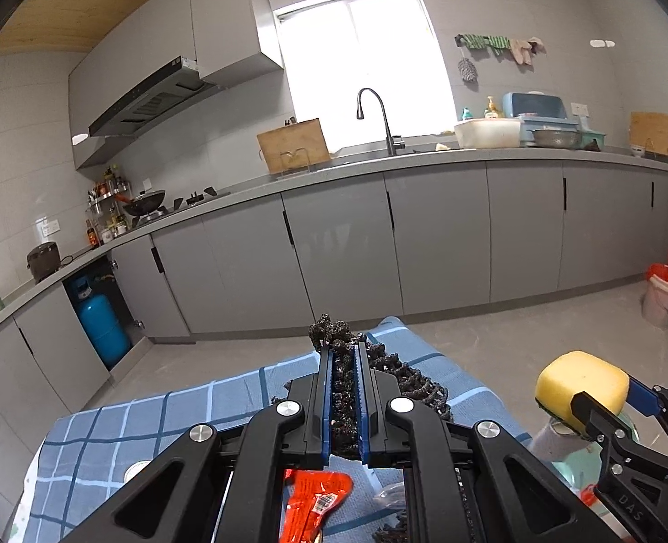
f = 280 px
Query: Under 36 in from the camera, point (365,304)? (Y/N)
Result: N
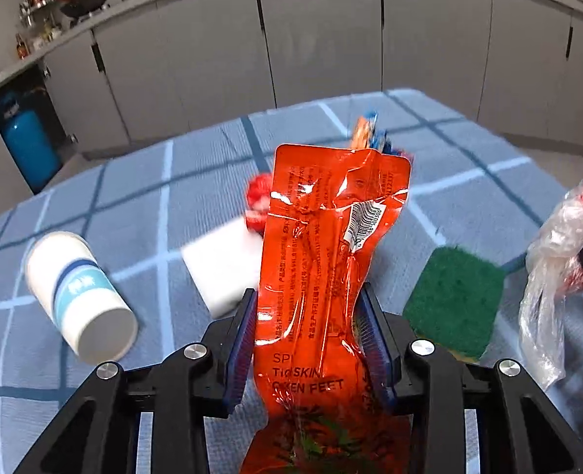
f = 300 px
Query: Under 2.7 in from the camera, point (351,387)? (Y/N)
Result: N
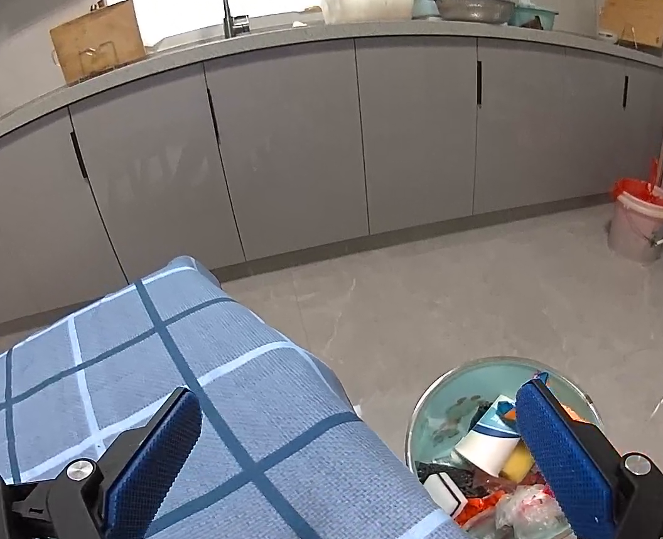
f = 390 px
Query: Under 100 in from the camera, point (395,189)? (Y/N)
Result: Y
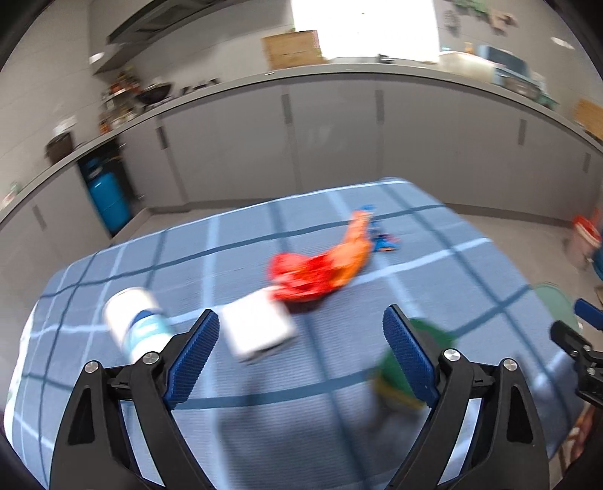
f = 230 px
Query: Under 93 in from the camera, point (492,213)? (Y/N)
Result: Y
